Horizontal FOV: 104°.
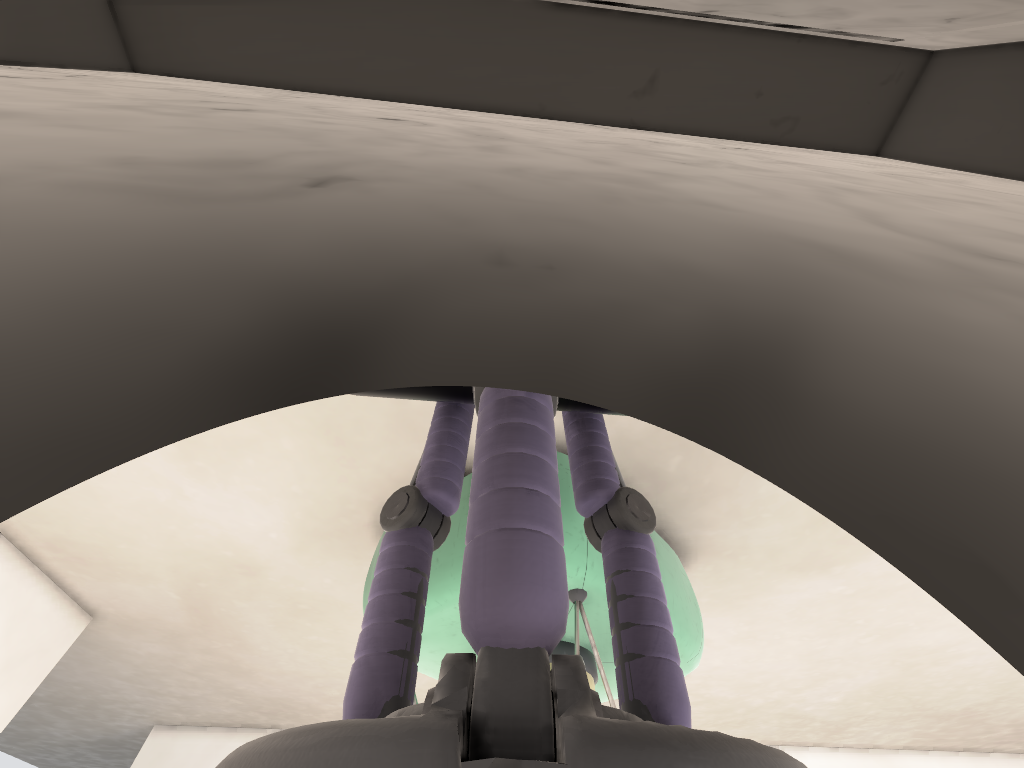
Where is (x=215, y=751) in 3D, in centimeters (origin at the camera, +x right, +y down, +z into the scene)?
(-105.7, 131.0, 143.6)

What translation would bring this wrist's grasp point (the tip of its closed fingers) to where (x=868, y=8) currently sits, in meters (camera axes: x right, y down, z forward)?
(0.165, -0.178, 0.056)

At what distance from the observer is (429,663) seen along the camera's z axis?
2.171 feet

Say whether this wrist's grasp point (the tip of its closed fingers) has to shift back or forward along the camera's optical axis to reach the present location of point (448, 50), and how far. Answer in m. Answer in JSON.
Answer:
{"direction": "forward", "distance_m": 0.128}

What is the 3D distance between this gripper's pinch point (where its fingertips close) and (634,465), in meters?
0.592

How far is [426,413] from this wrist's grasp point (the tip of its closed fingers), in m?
0.495

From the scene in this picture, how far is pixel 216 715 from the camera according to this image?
1.418m

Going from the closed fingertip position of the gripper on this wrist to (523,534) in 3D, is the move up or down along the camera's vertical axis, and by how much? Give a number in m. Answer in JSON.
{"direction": "down", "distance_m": 0.017}

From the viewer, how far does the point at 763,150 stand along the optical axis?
0.718 feet

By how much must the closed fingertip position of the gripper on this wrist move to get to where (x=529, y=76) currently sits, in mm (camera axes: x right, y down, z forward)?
(10, -207, 136)

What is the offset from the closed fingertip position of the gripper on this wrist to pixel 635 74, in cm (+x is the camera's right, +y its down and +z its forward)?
(8.0, -20.8, 13.5)

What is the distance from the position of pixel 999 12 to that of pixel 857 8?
0.053m

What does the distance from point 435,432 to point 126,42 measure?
1.148 feet

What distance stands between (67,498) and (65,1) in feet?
2.818

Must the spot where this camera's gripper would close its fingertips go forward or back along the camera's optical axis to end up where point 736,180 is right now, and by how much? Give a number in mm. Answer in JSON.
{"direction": "back", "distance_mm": 35}

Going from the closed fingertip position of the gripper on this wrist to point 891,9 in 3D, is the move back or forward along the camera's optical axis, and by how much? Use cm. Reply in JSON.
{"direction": "forward", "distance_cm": 5.4}

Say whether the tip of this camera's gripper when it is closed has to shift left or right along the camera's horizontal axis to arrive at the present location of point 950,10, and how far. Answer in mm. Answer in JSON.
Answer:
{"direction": "right", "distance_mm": 192}

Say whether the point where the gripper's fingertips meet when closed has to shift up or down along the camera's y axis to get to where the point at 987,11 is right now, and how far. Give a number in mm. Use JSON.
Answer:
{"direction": "up", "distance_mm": 163}

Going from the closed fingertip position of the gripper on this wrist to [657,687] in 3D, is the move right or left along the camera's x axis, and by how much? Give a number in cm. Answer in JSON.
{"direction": "right", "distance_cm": 2.6}

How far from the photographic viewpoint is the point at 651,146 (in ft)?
0.539
